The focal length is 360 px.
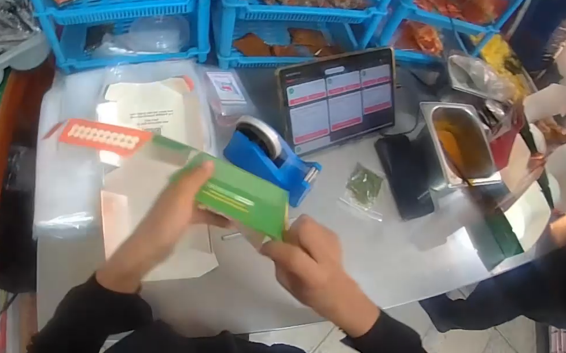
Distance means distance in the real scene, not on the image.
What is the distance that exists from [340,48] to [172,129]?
0.43 m

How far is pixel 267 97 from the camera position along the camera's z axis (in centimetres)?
64.8

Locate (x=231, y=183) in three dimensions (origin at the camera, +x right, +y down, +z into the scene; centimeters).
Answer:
(-4.5, 0.7, 30.8)

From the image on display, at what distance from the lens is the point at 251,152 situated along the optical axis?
55.5 cm

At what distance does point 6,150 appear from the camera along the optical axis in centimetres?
58.0

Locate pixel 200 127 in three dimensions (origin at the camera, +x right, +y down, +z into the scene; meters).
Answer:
(-0.132, -0.079, 0.560)

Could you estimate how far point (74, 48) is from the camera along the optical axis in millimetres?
621

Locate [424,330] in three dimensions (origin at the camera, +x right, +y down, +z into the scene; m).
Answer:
(0.639, 0.648, 1.349)

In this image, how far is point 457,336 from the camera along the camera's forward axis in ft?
4.46

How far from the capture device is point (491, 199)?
27.03 inches

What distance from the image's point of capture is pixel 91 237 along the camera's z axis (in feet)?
1.54

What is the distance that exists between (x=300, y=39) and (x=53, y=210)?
0.61m

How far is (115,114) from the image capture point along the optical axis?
0.51m

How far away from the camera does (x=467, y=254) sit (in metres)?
0.63

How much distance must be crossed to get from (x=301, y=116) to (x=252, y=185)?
12.59 inches

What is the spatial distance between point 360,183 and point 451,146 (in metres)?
0.24

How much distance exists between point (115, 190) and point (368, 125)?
47.0cm
